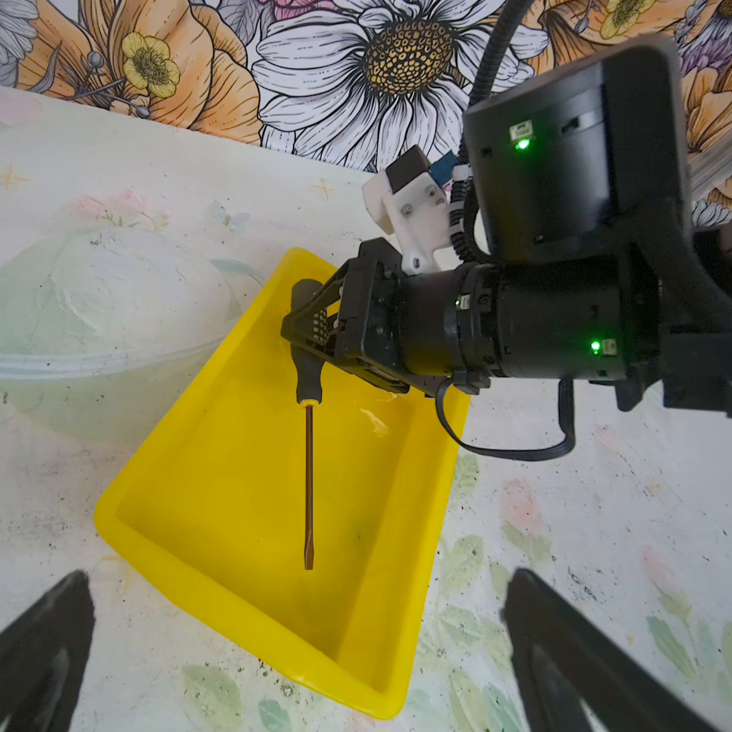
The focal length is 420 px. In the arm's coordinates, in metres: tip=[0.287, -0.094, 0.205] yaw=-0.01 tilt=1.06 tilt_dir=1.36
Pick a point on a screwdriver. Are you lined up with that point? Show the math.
Screwdriver: pixel (306, 362)
Going straight down, the gripper lands at: (217, 619)
Gap right in the picture ≈ 0.038 m
Gap up in the picture ≈ 0.129 m
Picture right, in the arm's axes = (cos(yaw), sin(yaw)) = (cos(-0.01), sin(-0.01)) = (1.000, -0.010)
Picture up, in the arm's axes = (-sin(yaw), cos(yaw)) = (0.010, 1.000)
Move = gap right × picture right + gap up × picture up = 0.038 × (1.000, -0.010) + 0.129 × (0.010, 1.000) = (0.039, 0.129) m
Target = tip + move = (0.287, -0.094) + (0.039, 0.129) = (0.326, 0.035) m
Distance to move = √(0.039² + 0.129²) = 0.135 m
Lined up (within 0.02 m)? 0.135 ≥ 0.02, so no
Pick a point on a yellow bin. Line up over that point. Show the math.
Yellow bin: pixel (201, 508)
Going straight down, the gripper lands at: (217, 619)
Gap right in the picture ≈ -0.007 m
Gap up in the picture ≈ 0.063 m
Picture right, in the arm's axes = (cos(yaw), sin(yaw)) = (cos(-0.01), sin(-0.01)) = (1.000, -0.010)
Picture up, in the arm's axes = (-sin(yaw), cos(yaw)) = (0.010, 1.000)
Move = gap right × picture right + gap up × picture up = -0.007 × (1.000, -0.010) + 0.063 × (0.010, 1.000) = (-0.006, 0.063) m
Target = tip + move = (0.287, -0.094) + (-0.006, 0.063) = (0.281, -0.031) m
Distance to move = √((-0.006)² + 0.063²) = 0.063 m
Already lined up (within 0.02 m)? 0.063 ≥ 0.02, so no
